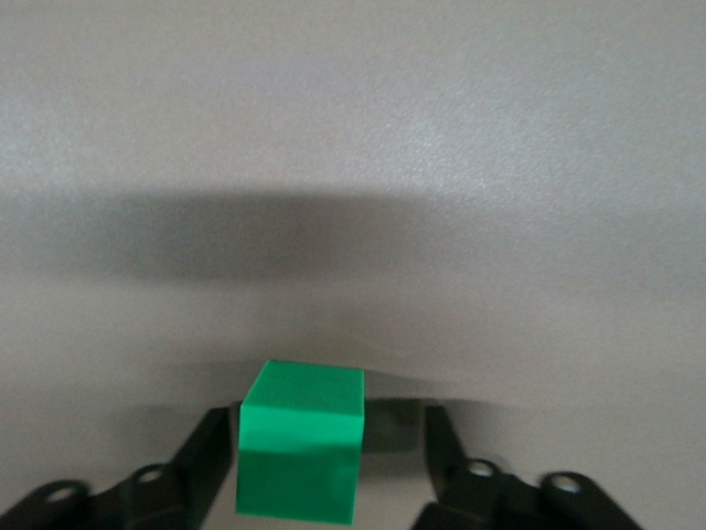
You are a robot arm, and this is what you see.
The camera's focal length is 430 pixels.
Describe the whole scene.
A green block sits between the two black fingers of a gripper at the bottom of the view. The surface around it is plain and greyish, with soft shadows across it and a faint sheen near the top. Nothing else is on the visible part of the surface.
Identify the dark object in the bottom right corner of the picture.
A black gripper finger
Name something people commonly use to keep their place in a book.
A bookmark
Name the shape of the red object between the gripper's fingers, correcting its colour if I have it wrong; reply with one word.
Green
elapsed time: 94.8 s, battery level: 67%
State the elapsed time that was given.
The elapsed time is 94.8 s.
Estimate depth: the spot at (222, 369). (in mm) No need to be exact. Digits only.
155
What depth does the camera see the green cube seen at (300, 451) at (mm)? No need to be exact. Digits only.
121
